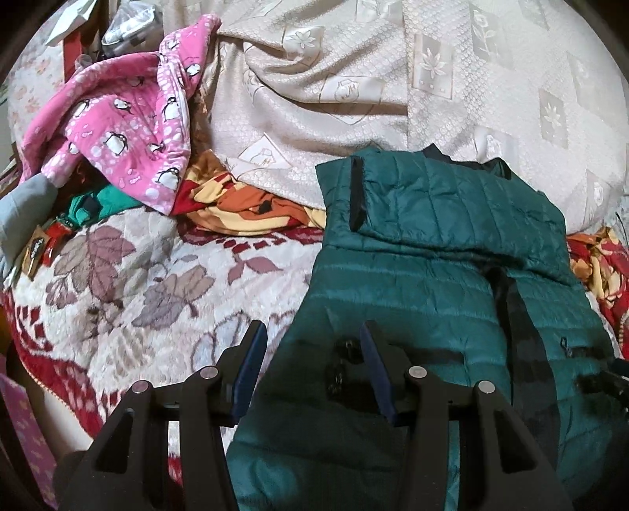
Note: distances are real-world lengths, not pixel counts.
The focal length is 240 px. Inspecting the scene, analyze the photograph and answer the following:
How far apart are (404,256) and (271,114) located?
35.4cm

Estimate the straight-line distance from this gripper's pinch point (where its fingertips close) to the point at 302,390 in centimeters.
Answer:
6.0

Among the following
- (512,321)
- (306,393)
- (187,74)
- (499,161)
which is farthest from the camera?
(187,74)

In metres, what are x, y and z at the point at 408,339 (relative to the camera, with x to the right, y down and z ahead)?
(0.078, 0.063, 0.184)

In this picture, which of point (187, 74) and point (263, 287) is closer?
point (263, 287)

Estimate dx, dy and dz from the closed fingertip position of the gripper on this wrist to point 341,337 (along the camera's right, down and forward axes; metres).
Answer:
(0.022, 0.025, 0.058)

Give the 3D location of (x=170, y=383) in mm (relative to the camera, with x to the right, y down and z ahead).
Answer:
(-140, 116, 183)

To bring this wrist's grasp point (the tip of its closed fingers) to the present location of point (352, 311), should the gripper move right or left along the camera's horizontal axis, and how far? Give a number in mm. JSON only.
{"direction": "right", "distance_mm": 33}

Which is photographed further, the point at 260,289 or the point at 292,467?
the point at 260,289

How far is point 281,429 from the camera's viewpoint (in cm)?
13.1

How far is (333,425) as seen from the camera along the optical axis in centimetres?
13.5

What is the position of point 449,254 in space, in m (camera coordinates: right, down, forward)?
(0.164, -0.011, 0.263)

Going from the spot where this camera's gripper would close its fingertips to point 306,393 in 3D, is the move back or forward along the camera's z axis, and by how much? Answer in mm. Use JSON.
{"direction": "forward", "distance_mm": 22}

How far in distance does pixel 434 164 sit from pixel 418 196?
0.067m

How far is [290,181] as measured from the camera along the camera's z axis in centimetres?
39.4

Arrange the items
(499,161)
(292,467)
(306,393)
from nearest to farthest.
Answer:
1. (292,467)
2. (306,393)
3. (499,161)

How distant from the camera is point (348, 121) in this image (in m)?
0.411

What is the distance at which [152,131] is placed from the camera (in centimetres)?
36.4

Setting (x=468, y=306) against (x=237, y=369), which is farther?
(x=468, y=306)

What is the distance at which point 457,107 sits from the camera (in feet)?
1.033

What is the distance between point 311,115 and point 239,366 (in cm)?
45.6

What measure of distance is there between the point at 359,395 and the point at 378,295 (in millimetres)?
98

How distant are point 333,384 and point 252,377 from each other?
9.0 cm

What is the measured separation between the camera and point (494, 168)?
318mm

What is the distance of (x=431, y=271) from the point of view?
248 mm

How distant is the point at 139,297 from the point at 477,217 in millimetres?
484

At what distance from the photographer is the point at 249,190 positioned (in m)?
0.383
